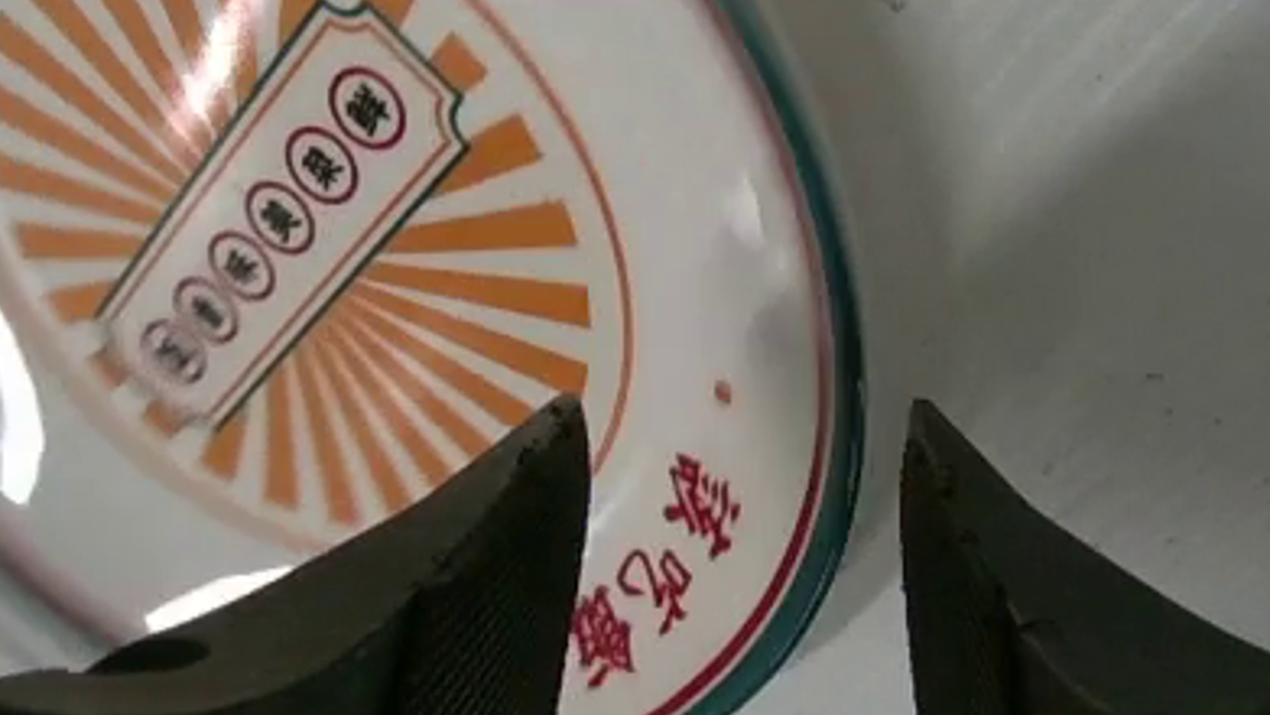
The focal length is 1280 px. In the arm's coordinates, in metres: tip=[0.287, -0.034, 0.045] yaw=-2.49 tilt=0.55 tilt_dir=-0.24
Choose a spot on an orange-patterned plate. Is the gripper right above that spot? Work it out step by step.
Orange-patterned plate: pixel (264, 99)
Going straight down, the gripper lands at: (808, 347)
Gap right in the picture ≈ -0.086 m
Gap up in the picture ≈ 0.022 m
Picture right, in the arm's axes = (cos(yaw), sin(yaw)) = (cos(-2.49), sin(-2.49)) = (-0.795, -0.606)
Picture up, in the arm's axes = (-sin(yaw), cos(yaw)) = (0.606, -0.795)
Move = gap right × picture right + gap up × picture up = -0.086 × (-0.795, -0.606) + 0.022 × (0.606, -0.795) = (0.082, 0.035) m
Target = tip + move = (0.287, -0.034) + (0.082, 0.035) = (0.369, 0.001) m
Length of the move = √(0.082² + 0.035²) = 0.089 m
Lined up (within 0.02 m)? 0.089 ≥ 0.02, so no
